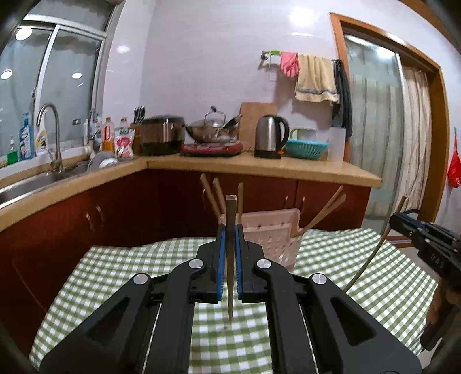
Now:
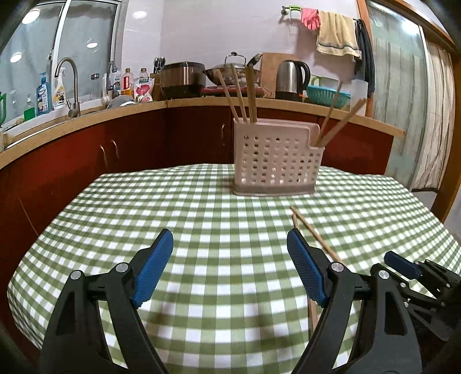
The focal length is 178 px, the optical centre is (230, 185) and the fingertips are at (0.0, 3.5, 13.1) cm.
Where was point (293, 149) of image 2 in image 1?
[275, 244]
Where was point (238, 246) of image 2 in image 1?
[234, 347]
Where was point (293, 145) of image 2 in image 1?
[275, 241]
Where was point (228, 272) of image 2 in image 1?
[228, 369]
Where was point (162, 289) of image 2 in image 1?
out of view
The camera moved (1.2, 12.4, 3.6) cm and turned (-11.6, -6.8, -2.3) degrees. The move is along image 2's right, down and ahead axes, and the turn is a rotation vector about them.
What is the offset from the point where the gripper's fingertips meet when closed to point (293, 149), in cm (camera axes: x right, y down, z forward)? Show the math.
In image 1: (275, 244)
Lens distortion: too large to triangulate
Estimated depth ≈ 31.8 cm
Right of the camera ≈ 11.9 cm
Down from the camera ≈ -6.8 cm
From the fingertips = (right, down, depth) − fingertips = (11.9, -6.8, 31.8) − (0.0, 3.5, 13.1) = (11.9, -10.3, 18.7) cm
Would closing now pinch that exact spot? no
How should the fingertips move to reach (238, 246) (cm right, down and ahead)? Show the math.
In image 1: (234, 347)
Lens distortion: too large to triangulate
Estimated depth ≈ 24.1 cm
Right of the camera ≈ 1.1 cm
Down from the camera ≈ 8.6 cm
From the fingertips = (right, down, depth) − fingertips = (1.1, 8.6, 24.1) − (0.0, 3.5, 13.1) = (1.1, 5.1, 11.0) cm
Would closing now pinch that exact spot? no
